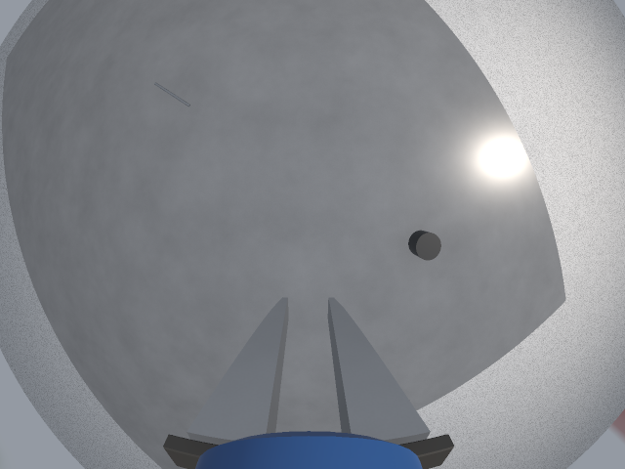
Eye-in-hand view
### the cylinder located at 425,244 further than 270 mm from cam
No

### the spot at 465,468 further than 500 mm from cam
Yes

### the spot at 322,314 further than 150 mm from cam
Yes

### the spot at 603,279 further than 500 mm from cam
Yes

